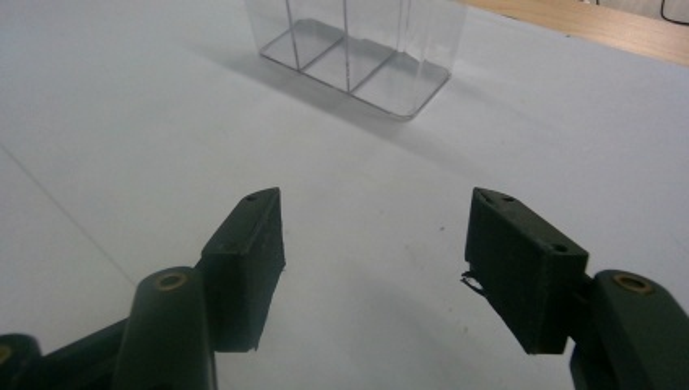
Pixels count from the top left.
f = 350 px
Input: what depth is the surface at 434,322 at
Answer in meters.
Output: I'd estimate 0.142 m.
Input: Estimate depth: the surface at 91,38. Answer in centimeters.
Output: The depth is 28.4 cm.
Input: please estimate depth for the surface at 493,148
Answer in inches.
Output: 7.7 in.
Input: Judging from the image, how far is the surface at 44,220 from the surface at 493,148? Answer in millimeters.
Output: They're about 238 mm apart.
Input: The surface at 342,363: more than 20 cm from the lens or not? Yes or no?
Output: No
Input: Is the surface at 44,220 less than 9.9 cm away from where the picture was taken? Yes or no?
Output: No
